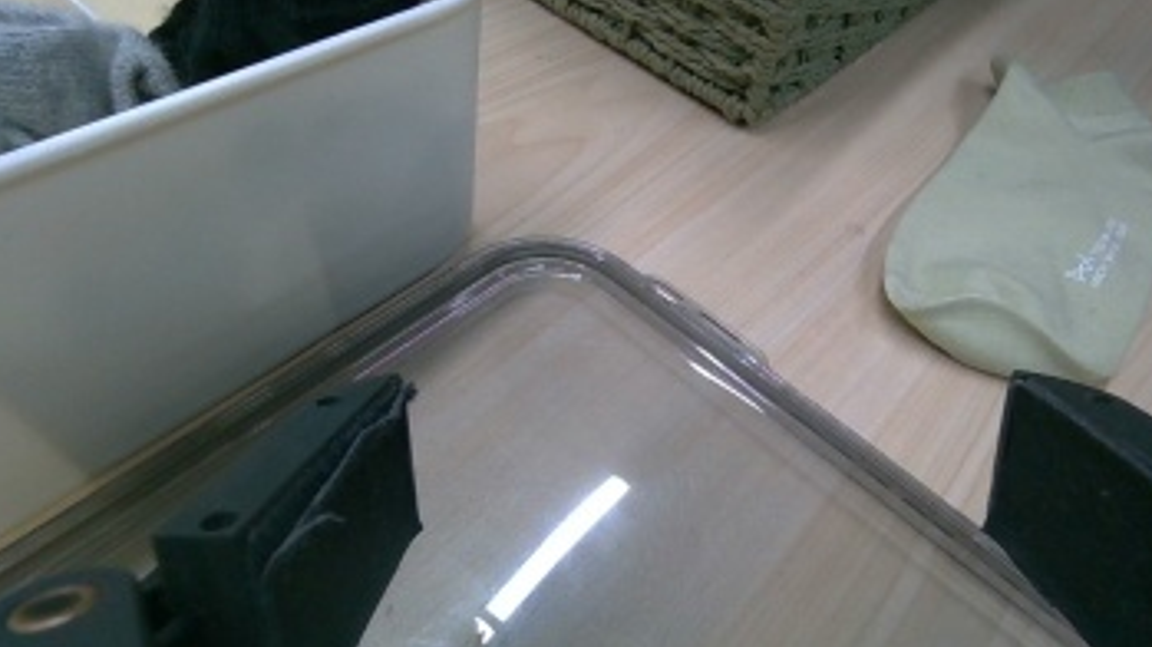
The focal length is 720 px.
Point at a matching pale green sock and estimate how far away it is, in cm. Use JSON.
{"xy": [1024, 252], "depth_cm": 23.0}
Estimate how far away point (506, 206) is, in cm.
21.2
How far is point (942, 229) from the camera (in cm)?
23.1
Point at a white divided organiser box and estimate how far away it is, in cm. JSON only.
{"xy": [179, 239], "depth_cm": 12.1}
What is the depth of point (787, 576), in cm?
15.6
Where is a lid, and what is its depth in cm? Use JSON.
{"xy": [688, 585], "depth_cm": 15.1}
